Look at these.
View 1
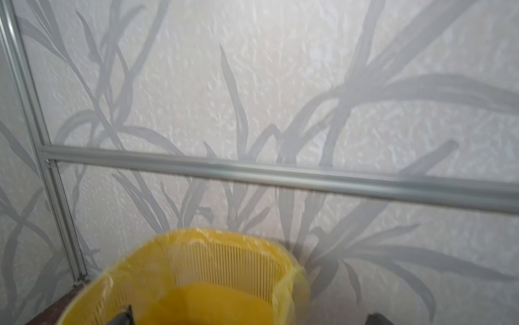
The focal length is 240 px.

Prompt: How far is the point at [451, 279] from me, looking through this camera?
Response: About 42 centimeters

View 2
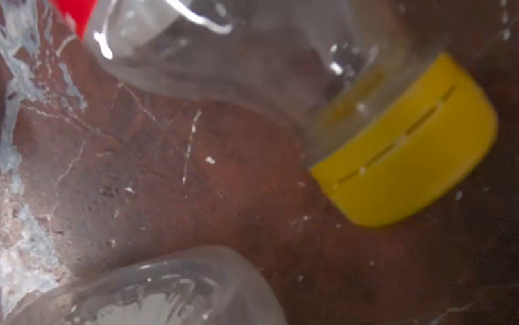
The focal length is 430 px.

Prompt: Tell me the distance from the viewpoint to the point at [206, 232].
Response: About 12 centimeters

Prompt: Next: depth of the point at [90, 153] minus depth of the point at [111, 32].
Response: About 4 centimeters

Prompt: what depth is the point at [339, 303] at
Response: About 12 centimeters

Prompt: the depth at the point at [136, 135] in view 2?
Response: About 12 centimeters

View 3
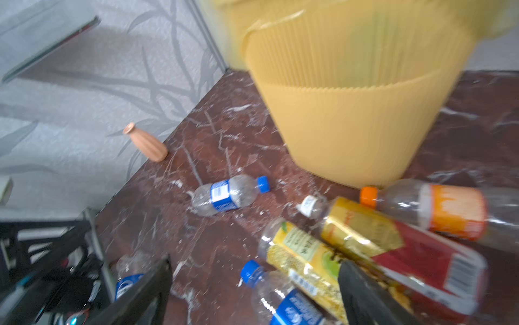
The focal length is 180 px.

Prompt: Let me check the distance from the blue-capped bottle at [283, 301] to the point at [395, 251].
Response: About 13 centimeters

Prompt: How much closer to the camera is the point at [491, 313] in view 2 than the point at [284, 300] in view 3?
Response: 9 centimeters

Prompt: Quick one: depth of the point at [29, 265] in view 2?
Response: About 11 centimeters

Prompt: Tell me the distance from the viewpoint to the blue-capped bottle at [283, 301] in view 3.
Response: About 22 centimeters

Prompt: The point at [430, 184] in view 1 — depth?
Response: About 37 centimeters

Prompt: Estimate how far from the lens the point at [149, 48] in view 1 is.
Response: About 50 centimeters

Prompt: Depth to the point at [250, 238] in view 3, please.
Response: About 33 centimeters

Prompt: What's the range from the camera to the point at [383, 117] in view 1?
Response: About 40 centimeters

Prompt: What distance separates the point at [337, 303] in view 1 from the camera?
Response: About 50 centimeters

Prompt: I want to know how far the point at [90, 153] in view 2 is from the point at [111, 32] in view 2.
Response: About 5 centimeters

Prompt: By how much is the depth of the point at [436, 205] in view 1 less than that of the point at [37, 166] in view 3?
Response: 12 centimeters

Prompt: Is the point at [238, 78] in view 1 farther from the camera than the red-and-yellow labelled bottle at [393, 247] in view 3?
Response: Yes

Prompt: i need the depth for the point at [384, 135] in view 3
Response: About 19 centimeters

